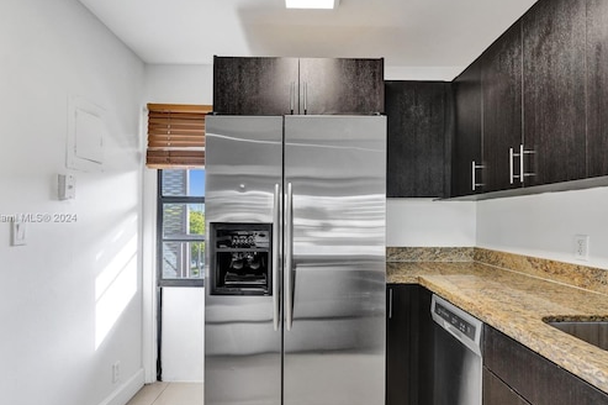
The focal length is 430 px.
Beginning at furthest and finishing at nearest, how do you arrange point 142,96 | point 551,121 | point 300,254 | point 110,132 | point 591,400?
point 142,96, point 110,132, point 300,254, point 551,121, point 591,400

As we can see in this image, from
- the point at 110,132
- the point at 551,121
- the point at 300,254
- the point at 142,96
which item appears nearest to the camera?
the point at 551,121

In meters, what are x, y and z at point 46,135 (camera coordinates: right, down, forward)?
(-1.26, -0.33, 2.13)

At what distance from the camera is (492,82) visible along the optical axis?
7.13 feet

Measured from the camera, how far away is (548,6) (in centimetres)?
170

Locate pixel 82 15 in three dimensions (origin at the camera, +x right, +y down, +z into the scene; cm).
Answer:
(-125, -105, 247)

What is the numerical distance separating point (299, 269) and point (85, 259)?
49.0 inches

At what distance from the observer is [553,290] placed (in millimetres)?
1956

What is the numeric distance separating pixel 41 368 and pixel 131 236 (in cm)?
121

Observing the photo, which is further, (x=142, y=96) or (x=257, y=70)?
(x=142, y=96)

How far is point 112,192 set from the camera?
2828mm

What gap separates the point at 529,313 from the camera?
1.47 m

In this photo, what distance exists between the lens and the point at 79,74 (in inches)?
96.5

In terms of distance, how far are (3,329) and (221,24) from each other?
77.6 inches

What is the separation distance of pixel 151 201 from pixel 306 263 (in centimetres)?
164

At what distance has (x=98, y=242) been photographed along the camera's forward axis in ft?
8.62

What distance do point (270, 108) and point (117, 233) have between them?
1.35m

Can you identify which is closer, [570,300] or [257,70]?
[570,300]

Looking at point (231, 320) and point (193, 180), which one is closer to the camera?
point (231, 320)

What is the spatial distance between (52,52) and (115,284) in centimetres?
145

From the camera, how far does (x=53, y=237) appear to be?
84.9 inches

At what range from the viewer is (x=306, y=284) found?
2.28 meters

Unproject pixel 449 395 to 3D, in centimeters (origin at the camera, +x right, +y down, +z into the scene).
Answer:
(69, 92, 197)
